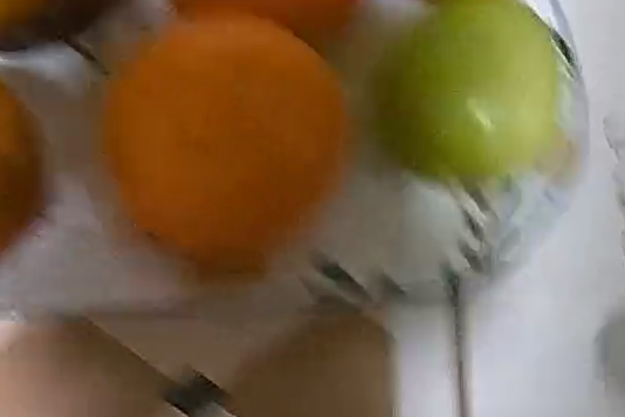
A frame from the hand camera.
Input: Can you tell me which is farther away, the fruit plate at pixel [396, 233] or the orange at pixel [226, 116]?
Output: The fruit plate
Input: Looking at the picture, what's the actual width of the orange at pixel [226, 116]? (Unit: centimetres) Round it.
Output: 6 cm
